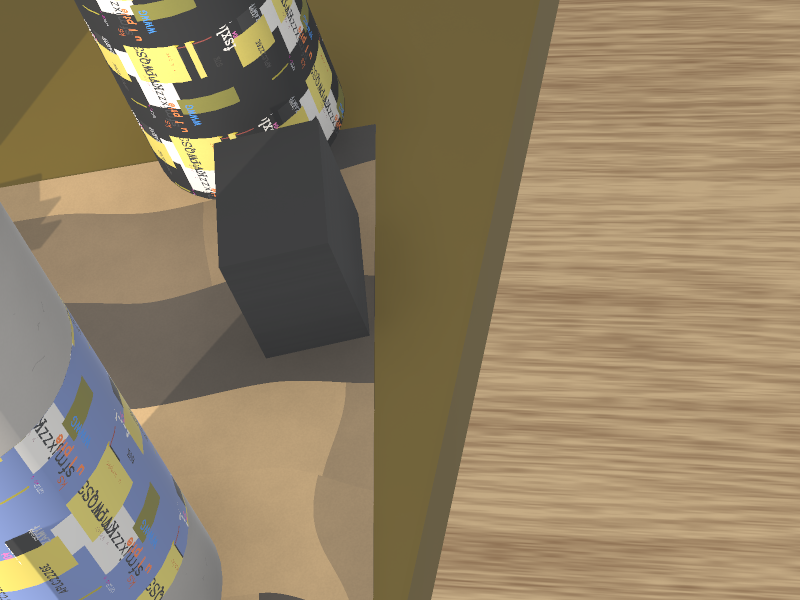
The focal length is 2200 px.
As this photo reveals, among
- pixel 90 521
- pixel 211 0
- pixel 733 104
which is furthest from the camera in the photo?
pixel 733 104

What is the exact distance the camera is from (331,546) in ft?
2.67

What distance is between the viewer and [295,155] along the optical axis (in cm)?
84.9

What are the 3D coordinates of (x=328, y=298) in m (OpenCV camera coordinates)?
(-0.027, -0.001, 0.845)

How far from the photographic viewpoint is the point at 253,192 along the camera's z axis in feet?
2.77

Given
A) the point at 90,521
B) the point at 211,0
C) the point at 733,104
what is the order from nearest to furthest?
the point at 90,521, the point at 211,0, the point at 733,104

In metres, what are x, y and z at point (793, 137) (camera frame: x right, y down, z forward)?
(0.322, -0.133, 1.801)

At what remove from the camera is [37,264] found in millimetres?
685

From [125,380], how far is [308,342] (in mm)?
78

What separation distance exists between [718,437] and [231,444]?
856 mm

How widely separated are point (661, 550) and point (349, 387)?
2.608 ft

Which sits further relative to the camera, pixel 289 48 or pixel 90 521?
pixel 289 48

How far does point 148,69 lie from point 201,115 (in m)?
0.03

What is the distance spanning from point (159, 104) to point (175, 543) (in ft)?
0.64

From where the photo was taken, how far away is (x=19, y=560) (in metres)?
0.71

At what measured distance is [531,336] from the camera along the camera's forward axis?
5.736ft

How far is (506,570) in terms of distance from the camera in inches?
64.10

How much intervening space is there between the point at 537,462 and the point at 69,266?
0.80 m

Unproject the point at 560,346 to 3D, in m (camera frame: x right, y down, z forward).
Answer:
(0.127, 0.037, 1.736)

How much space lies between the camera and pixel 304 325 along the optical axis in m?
0.86

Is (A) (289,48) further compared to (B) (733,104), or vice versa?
(B) (733,104)

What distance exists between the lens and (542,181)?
72.43 inches
